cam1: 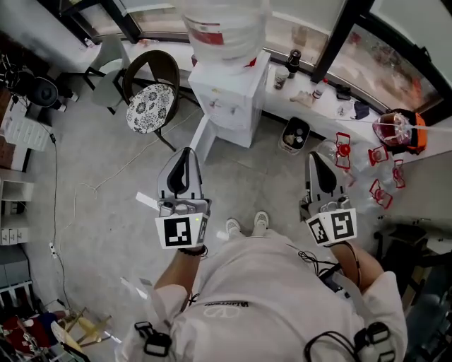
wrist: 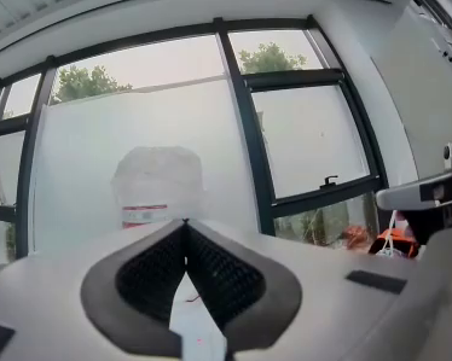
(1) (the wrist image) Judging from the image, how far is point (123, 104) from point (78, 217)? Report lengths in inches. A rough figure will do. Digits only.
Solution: 34
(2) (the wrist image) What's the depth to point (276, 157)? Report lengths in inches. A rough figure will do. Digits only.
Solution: 44
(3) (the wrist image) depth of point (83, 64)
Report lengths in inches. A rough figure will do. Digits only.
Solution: 42
